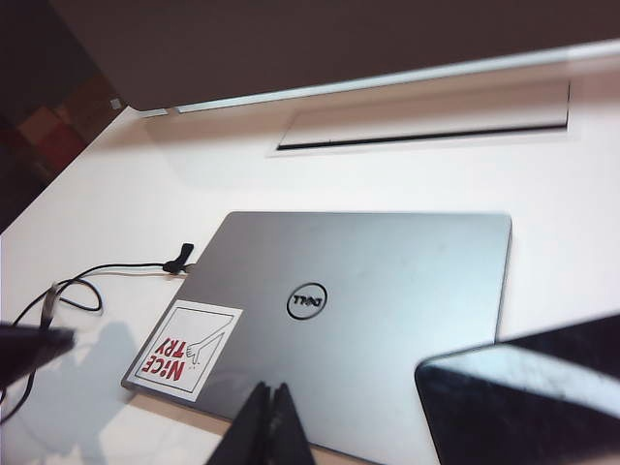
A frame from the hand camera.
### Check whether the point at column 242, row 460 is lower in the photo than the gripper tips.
yes

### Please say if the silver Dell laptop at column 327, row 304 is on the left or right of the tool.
right

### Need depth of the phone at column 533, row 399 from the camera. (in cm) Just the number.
28.2

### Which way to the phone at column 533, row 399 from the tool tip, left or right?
right

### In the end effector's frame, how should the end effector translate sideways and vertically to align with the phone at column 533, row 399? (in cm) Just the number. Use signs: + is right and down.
14.5, 15.7

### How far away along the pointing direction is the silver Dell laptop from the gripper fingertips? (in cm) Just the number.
23.9

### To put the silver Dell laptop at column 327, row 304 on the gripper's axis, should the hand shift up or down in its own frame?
down

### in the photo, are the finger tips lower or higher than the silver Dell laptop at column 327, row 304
lower

